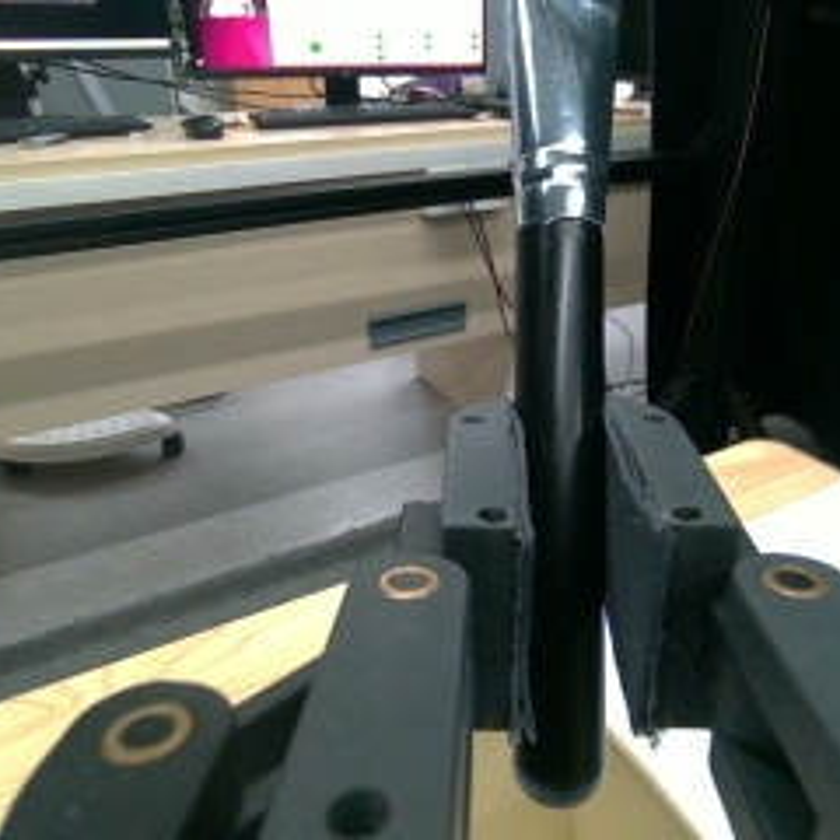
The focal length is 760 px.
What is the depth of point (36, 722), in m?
0.355
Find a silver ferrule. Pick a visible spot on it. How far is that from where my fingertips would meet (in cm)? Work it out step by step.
Where the fingertips would meet: at (545, 469), depth ≈ 11.4 cm
Silver ferrule: at (544, 96), depth ≈ 10.9 cm
Ahead = object depth - fingertip depth = 10.9 - 11.4 = -0.5 cm
Right of the fingertips ≈ -0.1 cm
Down from the fingertips ≈ -5.4 cm
Total distance = √(ahead² + right² + down²) = √((-0.5)² + (-0.1)² + (-5.4)²) = 5.4 cm
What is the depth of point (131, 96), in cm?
167.9
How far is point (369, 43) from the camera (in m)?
1.525
